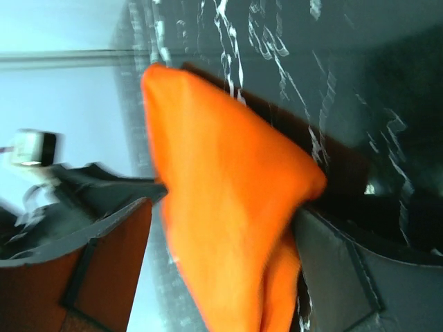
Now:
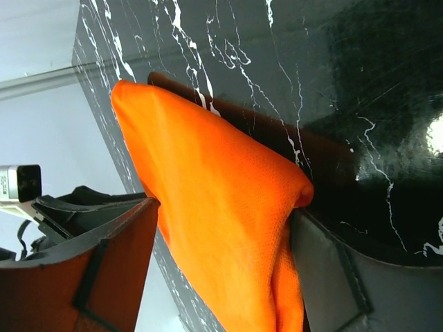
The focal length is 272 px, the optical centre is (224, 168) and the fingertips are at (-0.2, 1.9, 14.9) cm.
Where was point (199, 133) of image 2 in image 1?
[221, 119]
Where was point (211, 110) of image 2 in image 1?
[238, 97]
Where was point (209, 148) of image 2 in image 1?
[227, 134]
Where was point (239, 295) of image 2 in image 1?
[228, 284]
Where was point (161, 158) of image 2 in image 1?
[177, 141]
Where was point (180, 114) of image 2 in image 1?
[206, 99]
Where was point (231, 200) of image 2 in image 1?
[240, 189]
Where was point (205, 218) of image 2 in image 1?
[211, 203]
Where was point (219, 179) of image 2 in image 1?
[231, 166]
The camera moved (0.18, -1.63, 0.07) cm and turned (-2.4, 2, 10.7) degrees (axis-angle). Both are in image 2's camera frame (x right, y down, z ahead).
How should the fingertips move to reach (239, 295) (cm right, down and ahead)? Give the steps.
Match in image 1: (228, 284)
Lens distortion: small
Corrected for the turn = (228, 284) rotated by (2.4, -2, -10.7) degrees = (239, 269)
Shift in y = 269 - 295 = -26 px
Pixels from centre = 269 - 168 = 101 px
Depth = (focal length × move down - pixels from centre × move ahead) / shift = (272 × (-1.63) - 101 × 0.07) / (-26) = (-443.36 - 7.07) / (-26) = -450.43 / (-26) = 17.3 cm
Right of the camera = (x - centre x) × depth / focal length = (239 - 224) × 17.3 / 272 = 1.0 cm
Down from the camera = (y - centre y) × depth / focal length = (295 - 168) × 17.3 / 272 = 8.1 cm
From the fingertips = (right, down, depth) - fingertips = (1.0, 8.1, 17.3) - (-0.2, 1.9, 14.9) = (1.2, 6.2, 2.4) cm
Between the fingers? no
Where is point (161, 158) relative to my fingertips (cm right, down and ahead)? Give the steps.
Match in image 1: (177, 141)
Lens distortion: small
Corrected for the turn = (177, 141) rotated by (2.4, -2, -10.7) degrees = (162, 139)
Shift in y = 139 - 158 = -19 px
Pixels from centre = 139 - 168 = -29 px
Depth = (focal length × move down - pixels from centre × move ahead) / shift = (272 × (-1.63) - (-29) × 0.07) / (-19) = (-443.36 - (-2.03)) / (-19) = -441.33 / (-19) = 23.2 cm
Right of the camera = (x - centre x) × depth / focal length = (161 - 224) × 23.2 / 272 = -5.4 cm
Down from the camera = (y - centre y) × depth / focal length = (158 - 168) × 23.2 / 272 = -0.9 cm
From the fingertips = (right, down, depth) - fingertips = (-5.4, -0.9, 23.2) - (-0.2, 1.9, 14.9) = (-5.2, -2.8, 8.3) cm
Between the fingers? no
